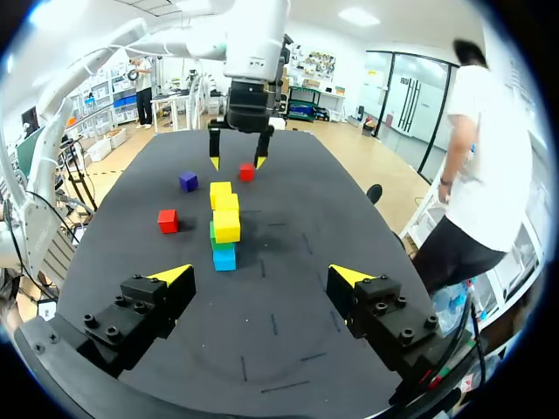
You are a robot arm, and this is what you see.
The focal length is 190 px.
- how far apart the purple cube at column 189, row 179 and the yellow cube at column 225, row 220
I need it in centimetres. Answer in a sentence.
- The purple cube at column 189, row 179 and the yellow cube at column 225, row 220 are 20.7 cm apart.
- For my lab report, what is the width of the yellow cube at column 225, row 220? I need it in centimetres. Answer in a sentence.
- The breadth of the yellow cube at column 225, row 220 is about 2.9 cm.
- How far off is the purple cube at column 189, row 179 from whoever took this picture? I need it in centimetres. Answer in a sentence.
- The purple cube at column 189, row 179 appears at a camera distance of 36.7 cm.
